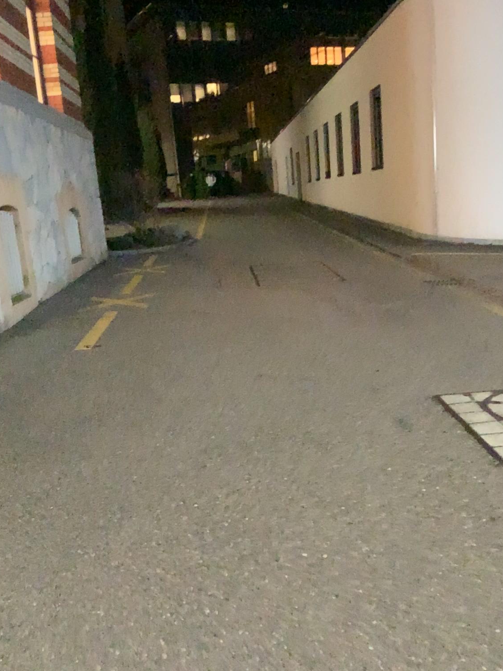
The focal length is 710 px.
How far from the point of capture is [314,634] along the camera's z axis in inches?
88.9

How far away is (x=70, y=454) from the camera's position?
3861 mm

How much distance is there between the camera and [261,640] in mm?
2248

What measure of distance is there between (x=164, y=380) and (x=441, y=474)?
2.24 m

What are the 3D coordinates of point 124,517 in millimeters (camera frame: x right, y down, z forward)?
(-556, 800, 3113)

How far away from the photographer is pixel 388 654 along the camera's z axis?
2140mm

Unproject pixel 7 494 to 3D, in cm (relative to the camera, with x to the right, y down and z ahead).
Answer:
(-117, 76, 342)

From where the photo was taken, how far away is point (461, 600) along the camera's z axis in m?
2.36

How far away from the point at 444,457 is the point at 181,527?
1379 millimetres

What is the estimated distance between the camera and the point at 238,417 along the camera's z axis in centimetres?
420

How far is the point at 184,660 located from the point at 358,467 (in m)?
1.52

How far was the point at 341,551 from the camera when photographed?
274cm

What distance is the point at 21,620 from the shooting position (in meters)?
2.42

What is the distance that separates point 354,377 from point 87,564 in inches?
94.6

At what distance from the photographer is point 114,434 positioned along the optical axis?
161 inches

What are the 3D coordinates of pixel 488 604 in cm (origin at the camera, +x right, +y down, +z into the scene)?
(79, 90, 233)
